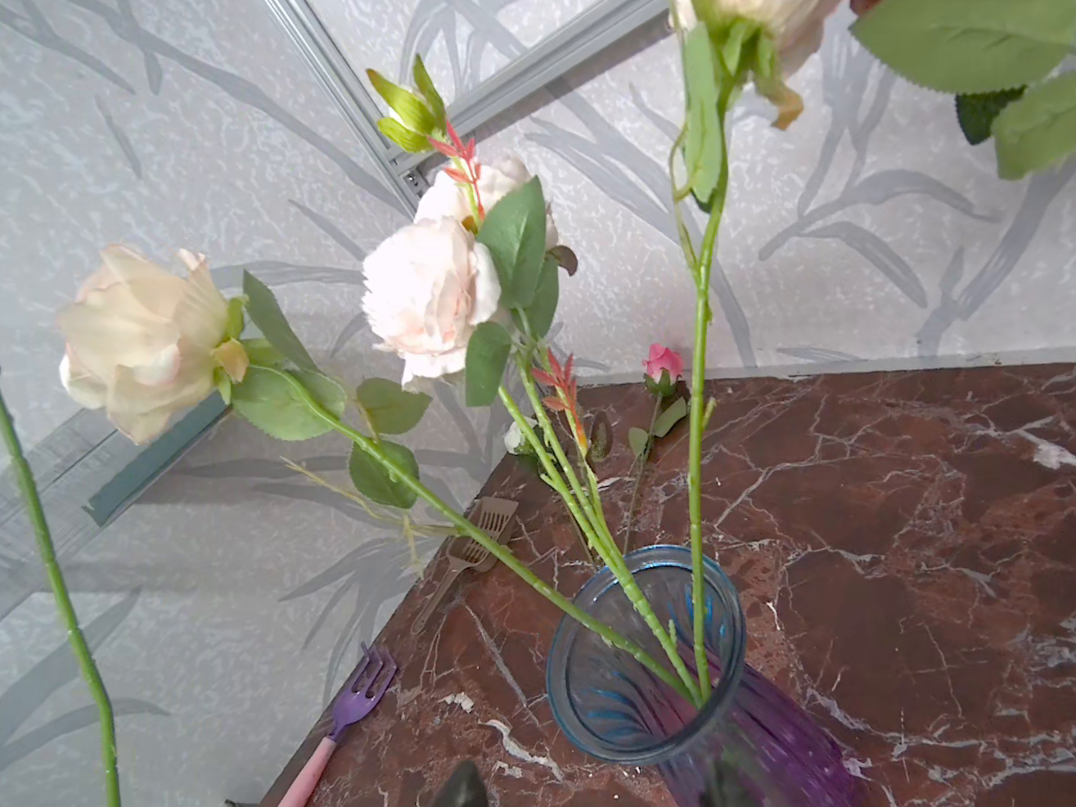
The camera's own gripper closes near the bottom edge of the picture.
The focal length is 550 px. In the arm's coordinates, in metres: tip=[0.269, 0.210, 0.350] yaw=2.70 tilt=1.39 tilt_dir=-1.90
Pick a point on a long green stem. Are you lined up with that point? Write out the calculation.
Long green stem: at (399, 474)
Spot straight below the gripper: below the image
Error right in the image ≈ -0.110 m
Error up in the image ≈ 0.166 m
Image right, in the arm's axes = (cos(yaw), sin(yaw)) = (cos(2.70), sin(2.70)) = (-0.904, 0.427)
Image up, in the arm's axes = (-sin(yaw), cos(yaw)) = (-0.427, -0.904)
Move = error right * image right + error up * image up = -0.110 * (-0.904, 0.427) + 0.166 * (-0.427, -0.904) = (0.029, -0.197) m
New position = tip + move = (0.269, 0.210) + (0.029, -0.197) = (0.298, 0.013) m
Distance to move = sqrt(0.029^2 + (-0.197)^2) = 0.199 m
Lined up (within 0.02 m)? 0.199 >= 0.02, so no
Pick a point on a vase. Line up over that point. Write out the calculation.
Vase: at (623, 716)
Spot straight below the gripper: below the image
Error right in the image ≈ -0.064 m
Error up in the image ≈ 0.102 m
Image right, in the arm's axes = (cos(yaw), sin(yaw)) = (cos(2.70), sin(2.70)) = (-0.904, 0.427)
Image up, in the arm's axes = (-sin(yaw), cos(yaw)) = (-0.427, -0.904)
Move = error right * image right + error up * image up = -0.064 * (-0.904, 0.427) + 0.102 * (-0.427, -0.904) = (0.014, -0.120) m
New position = tip + move = (0.269, 0.210) + (0.014, -0.120) = (0.283, 0.090) m
Distance to move = sqrt(0.014^2 + (-0.120)^2) = 0.121 m
Lined up already (within 0.02 m)? 0.121 >= 0.02, so no
